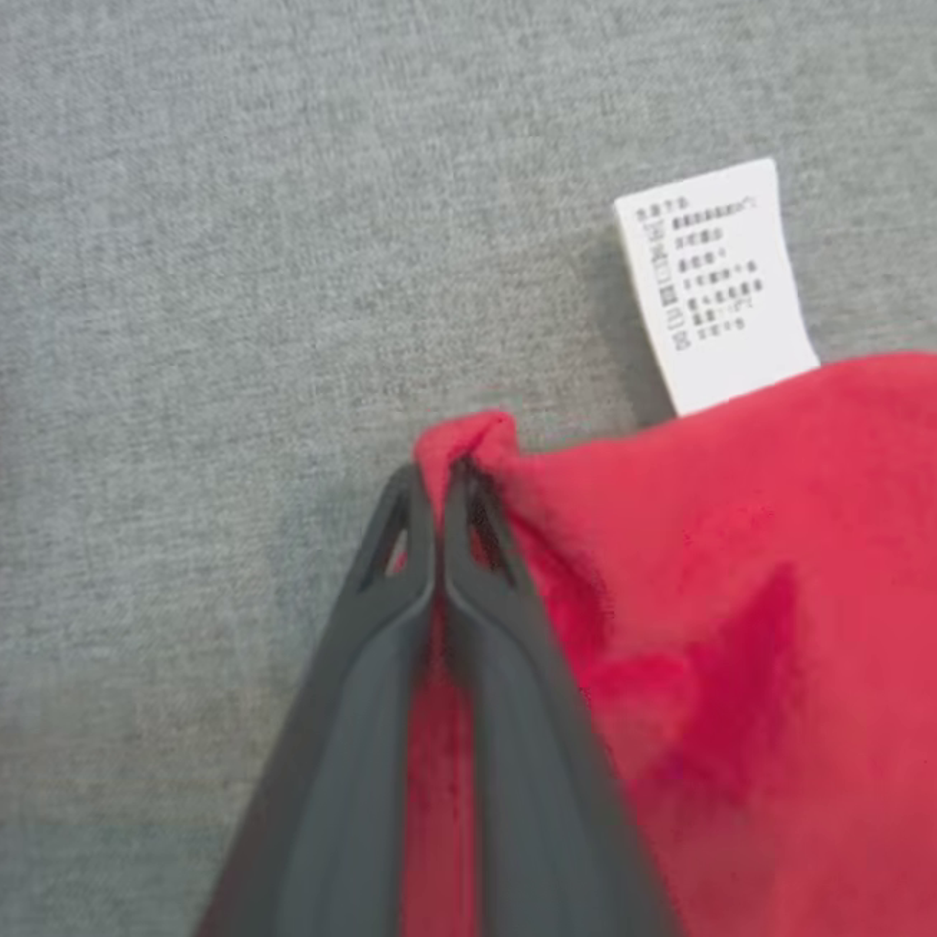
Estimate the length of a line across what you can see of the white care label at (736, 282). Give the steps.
Actual size ~ 2.6 cm
Edges: (639, 309), (793, 267)
Size in the image = sqrt((793 - 639)**2 + (309 - 267)**2) = 160 px
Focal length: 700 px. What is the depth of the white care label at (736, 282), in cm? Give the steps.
Depth = focal length * actual size / size in the image = 700 * 2.6 / 160 = 11.4 cm
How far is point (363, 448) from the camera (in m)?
0.113
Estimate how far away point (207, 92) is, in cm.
12.3
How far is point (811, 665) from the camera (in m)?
0.103
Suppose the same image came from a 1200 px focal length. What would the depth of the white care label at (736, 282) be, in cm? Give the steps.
Depth = focal length * actual size / size in the image = 1200 * 2.6 / 160 = 19.5 cm
